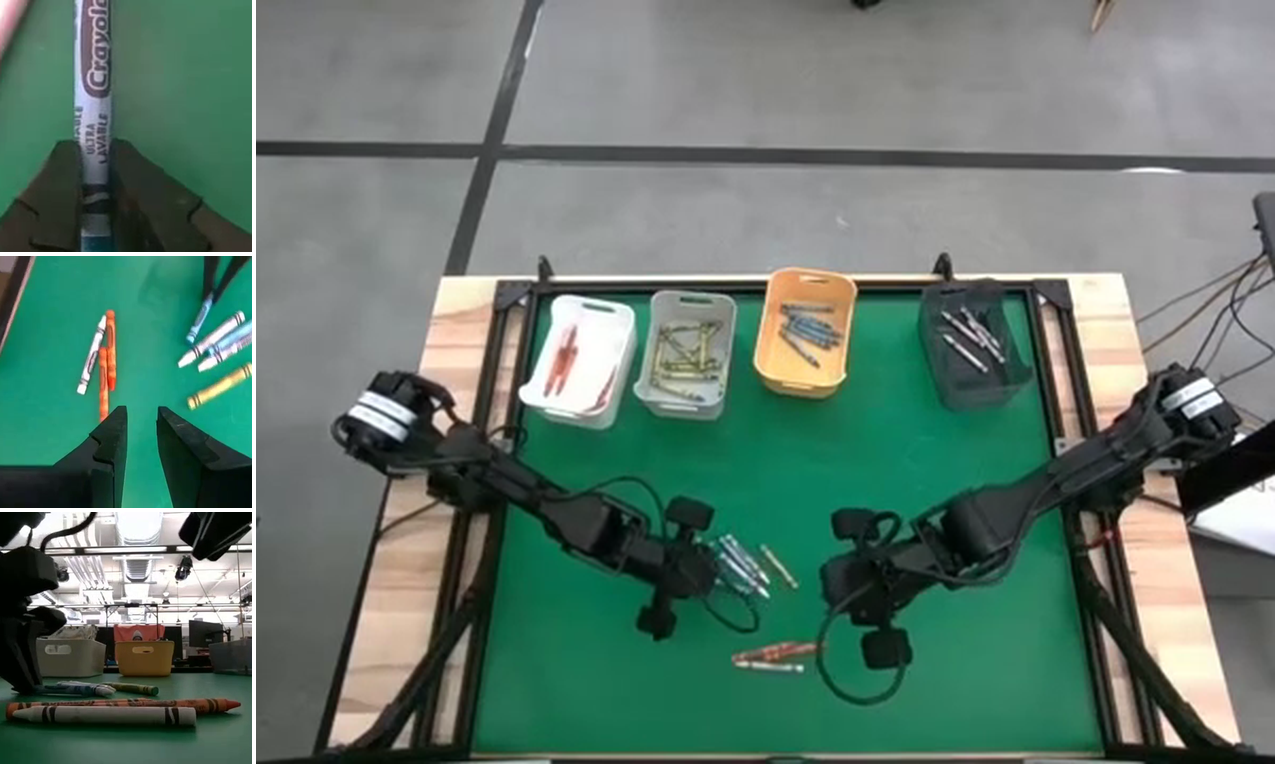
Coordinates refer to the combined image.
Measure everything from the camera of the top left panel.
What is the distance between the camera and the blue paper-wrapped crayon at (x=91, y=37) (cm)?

10.4 centimetres

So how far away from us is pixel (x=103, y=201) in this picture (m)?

0.098 metres

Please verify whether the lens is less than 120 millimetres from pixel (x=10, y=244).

Yes

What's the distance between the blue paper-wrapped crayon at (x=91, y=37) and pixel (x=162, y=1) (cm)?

2.4 centimetres

